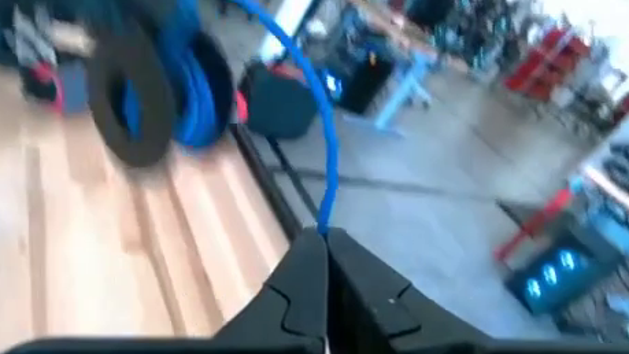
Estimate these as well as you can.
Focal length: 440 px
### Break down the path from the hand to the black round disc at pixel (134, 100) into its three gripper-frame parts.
Left 7.9 centimeters, up 1.3 centimeters, forward 11.1 centimeters

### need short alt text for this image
Robot gripper pinching a blue line next to a wooden workbench in a workshop.

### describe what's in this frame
A dark gripper holds the end of a blue cable or tube beside a light wood tabletop with a blue spool on it, in a blurry, cluttered workshop.

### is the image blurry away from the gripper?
Yes, the table and the room behind it are blurred.

